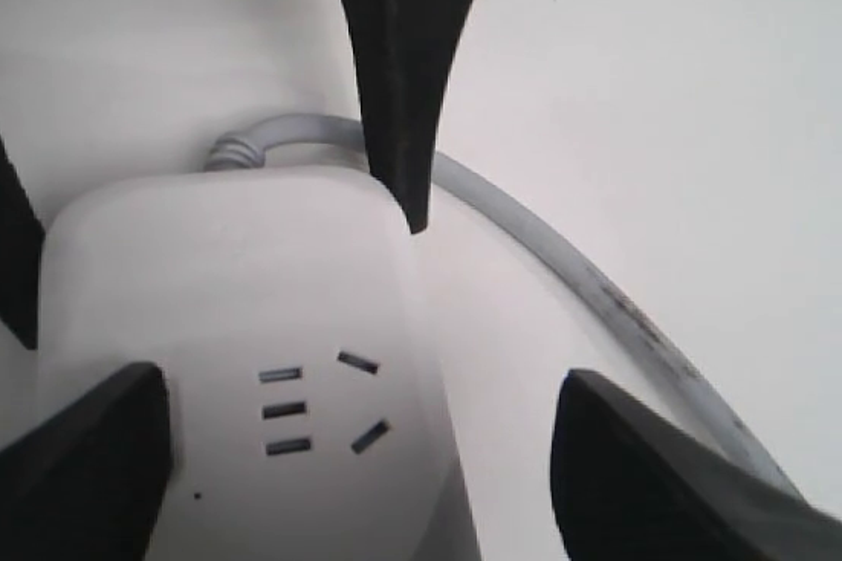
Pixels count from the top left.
I need to line up with the power strip. How far sideways, in mm? Format: JSON Positive means right.
Answer: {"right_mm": -8}
distance from camera to the power strip, in mm? Format: JSON
Answer: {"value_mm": 116}
